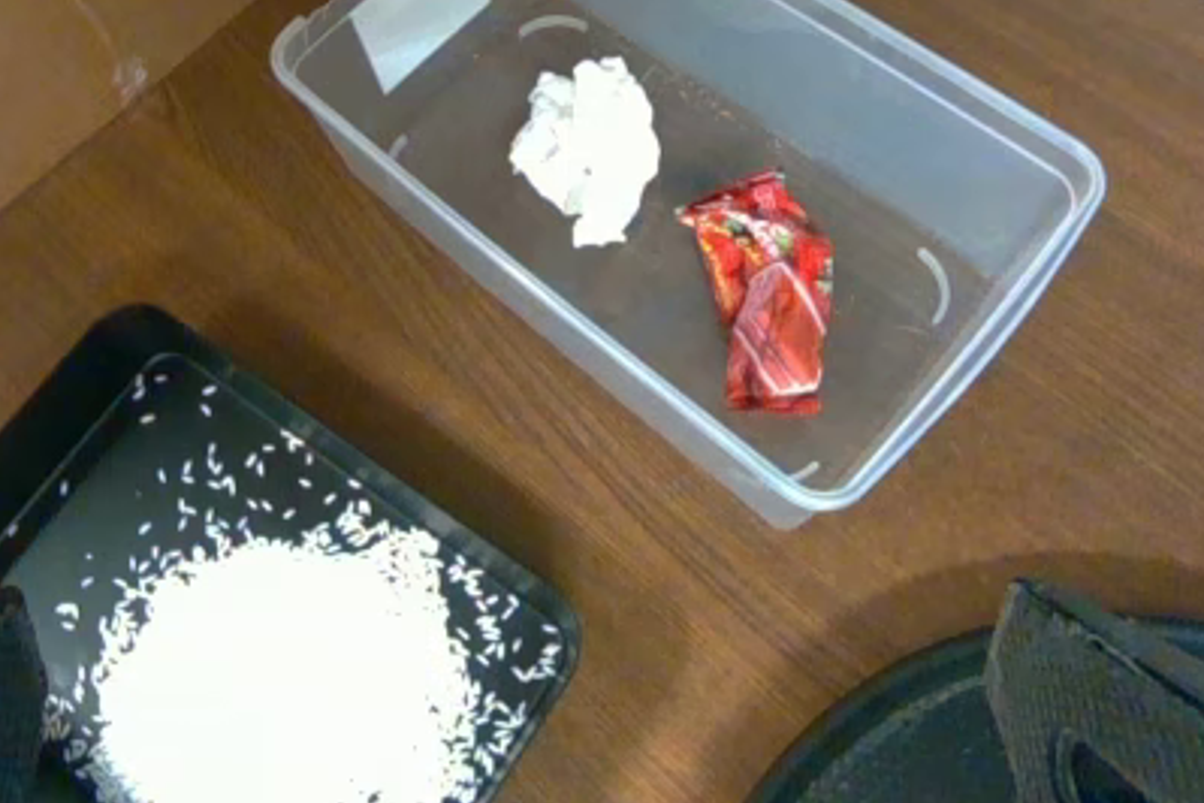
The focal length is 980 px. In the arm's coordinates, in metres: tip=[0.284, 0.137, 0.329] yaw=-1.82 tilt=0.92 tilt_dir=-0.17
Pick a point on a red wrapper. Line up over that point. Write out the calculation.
Red wrapper: at (758, 243)
Spot straight below the gripper: (610, 743)
Error right in the picture ≈ 0.074 m
Error up in the picture ≈ 0.205 m
Picture right, in the arm's axes = (cos(yaw), sin(yaw)) = (cos(-1.82), sin(-1.82)) = (-0.247, -0.969)
Picture up, in the arm's axes = (-sin(yaw), cos(yaw)) = (0.969, -0.247)
Move = error right × picture right + error up × picture up = 0.074 × (-0.247, -0.969) + 0.205 × (0.969, -0.247) = (0.180, -0.122) m
New position = tip + move = (0.284, 0.137) + (0.180, -0.122) = (0.464, 0.015) m
Distance to move = √(0.180² + (-0.122)²) = 0.217 m
Lined up before the move (within 0.02 m)? 0.217 ≥ 0.02, so no
